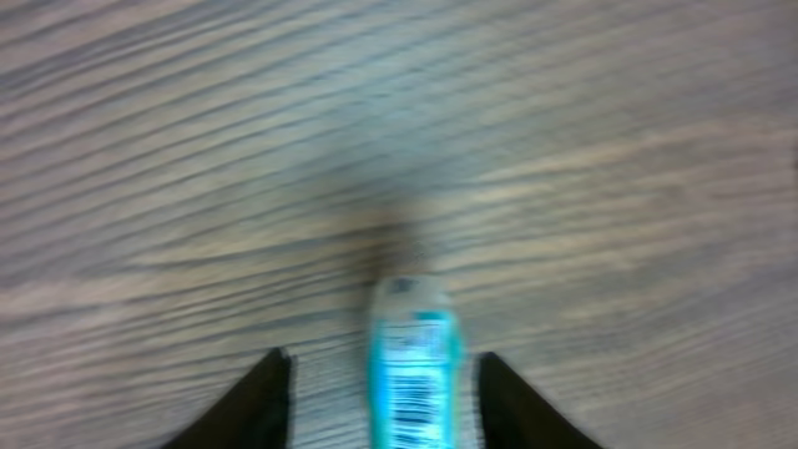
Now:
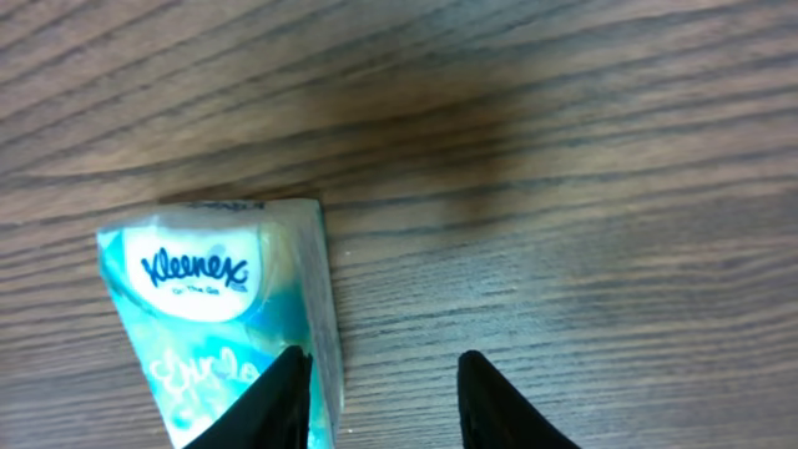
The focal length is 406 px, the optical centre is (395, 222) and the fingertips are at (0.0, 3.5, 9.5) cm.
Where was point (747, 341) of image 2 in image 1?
[640, 370]
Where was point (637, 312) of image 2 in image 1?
[571, 353]
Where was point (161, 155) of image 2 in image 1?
[239, 247]
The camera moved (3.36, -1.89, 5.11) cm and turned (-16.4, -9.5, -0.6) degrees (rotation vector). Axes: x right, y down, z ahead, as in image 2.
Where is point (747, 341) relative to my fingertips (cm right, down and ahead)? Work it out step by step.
In image 1: (640, 370)
Lens distortion: small
With the camera's turn undone = (640, 370) rotated by (16.4, 9.5, 0.6) degrees = (721, 260)
Disparity in y = 260 - 341 = -81 px
Pixels from centre = 260 - 222 = 38 px
Depth = (focal length * move down - pixels from centre * move ahead) / disparity = (406 * (-1.89) - 38 * 5.11) / (-81) = (-767.34 - 194.18) / (-81) = -961.52 / (-81) = 11.9 cm
Right of the camera ~ 10.5 cm
Down from the camera ~ 3.5 cm
From the fingertips = (right, down, depth) - fingertips = (10.5, 3.5, 11.9) - (0.0, 3.5, 9.5) = (10.5, 0.0, 2.4) cm
Between the fingers? no
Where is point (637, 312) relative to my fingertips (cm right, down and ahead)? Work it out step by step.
In image 1: (571, 353)
Lens distortion: small
With the camera's turn undone = (571, 353) rotated by (16.4, 9.5, 0.6) degrees = (645, 240)
Disparity in y = 240 - 312 = -72 px
Pixels from centre = 240 - 222 = 18 px
Depth = (focal length * move down - pixels from centre * move ahead) / disparity = (406 * (-1.89) - 18 * 5.11) / (-72) = (-767.34 - 91.98) / (-72) = -859.32 / (-72) = 11.9 cm
Right of the camera = (x - centre x) * depth / focal length = (637 - 395) * 11.9 / 406 = 7.1 cm
Down from the camera = (y - centre y) * depth / focal length = (312 - 222) * 11.9 / 406 = 2.6 cm
From the fingertips = (right, down, depth) - fingertips = (7.1, 2.6, 11.9) - (0.0, 3.5, 9.5) = (7.1, -0.9, 2.4) cm
Between the fingers? no
